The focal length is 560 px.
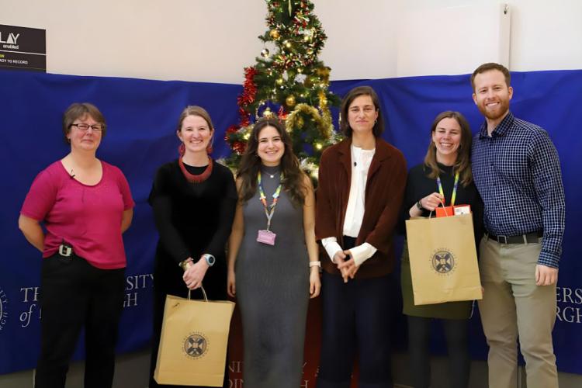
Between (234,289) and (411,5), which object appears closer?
(234,289)

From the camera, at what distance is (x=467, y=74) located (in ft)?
12.2

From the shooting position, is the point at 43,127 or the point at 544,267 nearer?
the point at 544,267

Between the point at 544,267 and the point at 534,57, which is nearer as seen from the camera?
the point at 544,267

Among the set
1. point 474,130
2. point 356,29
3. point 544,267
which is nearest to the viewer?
point 544,267

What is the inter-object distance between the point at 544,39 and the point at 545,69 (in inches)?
7.6

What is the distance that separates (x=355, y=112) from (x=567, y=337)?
1886mm

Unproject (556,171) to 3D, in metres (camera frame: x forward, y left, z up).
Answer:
(2.63, -1.25, 0.11)

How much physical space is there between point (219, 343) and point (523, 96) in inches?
91.4

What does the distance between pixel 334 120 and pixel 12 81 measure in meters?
2.11

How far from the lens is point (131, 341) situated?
3742 mm

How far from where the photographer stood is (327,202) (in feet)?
9.55

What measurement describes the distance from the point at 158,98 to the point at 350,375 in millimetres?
2226

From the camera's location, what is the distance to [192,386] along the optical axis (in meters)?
2.95

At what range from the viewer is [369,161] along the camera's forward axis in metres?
2.90

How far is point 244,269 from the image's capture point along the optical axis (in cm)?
291

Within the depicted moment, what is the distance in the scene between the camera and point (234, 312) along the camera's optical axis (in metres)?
3.34

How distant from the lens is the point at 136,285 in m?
3.76

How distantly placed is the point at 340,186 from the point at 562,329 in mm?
1682

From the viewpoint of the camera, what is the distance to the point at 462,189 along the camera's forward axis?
9.35ft

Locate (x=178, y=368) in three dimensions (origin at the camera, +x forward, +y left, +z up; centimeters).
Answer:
(273, 55, -85)

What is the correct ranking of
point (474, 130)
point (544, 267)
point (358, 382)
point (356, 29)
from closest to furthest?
point (544, 267)
point (358, 382)
point (474, 130)
point (356, 29)

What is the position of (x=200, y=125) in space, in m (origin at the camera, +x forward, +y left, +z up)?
(2.89, 0.47, 0.36)
